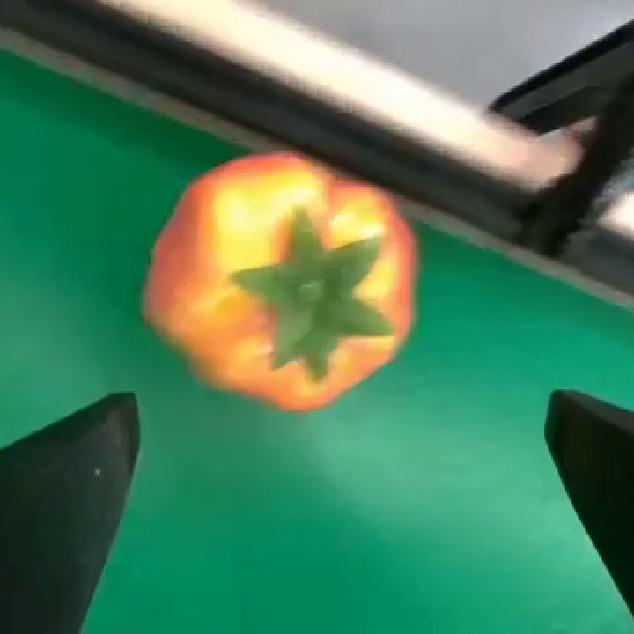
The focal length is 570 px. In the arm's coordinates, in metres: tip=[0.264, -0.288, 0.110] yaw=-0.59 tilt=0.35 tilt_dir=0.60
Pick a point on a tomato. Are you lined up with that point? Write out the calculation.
Tomato: pixel (286, 286)
Going straight down, the gripper lands at: (311, 375)
Offset right in the picture ≈ -0.008 m
Offset up in the picture ≈ 0.026 m
Picture right, in the arm's axes = (cos(yaw), sin(yaw)) = (cos(-0.59), sin(-0.59)) = (0.831, -0.556)
Picture up, in the arm's axes = (-sin(yaw), cos(yaw)) = (0.556, 0.831)
Move = offset right × picture right + offset up × picture up = -0.008 × (0.831, -0.556) + 0.026 × (0.556, 0.831) = (0.008, 0.026) m
Goal = tip + move = (0.264, -0.288) + (0.008, 0.026) = (0.272, -0.262) m
Distance to move = √(0.008² + 0.026²) = 0.027 m
Lined up (within 0.02 m)? 0.027 ≥ 0.02, so no
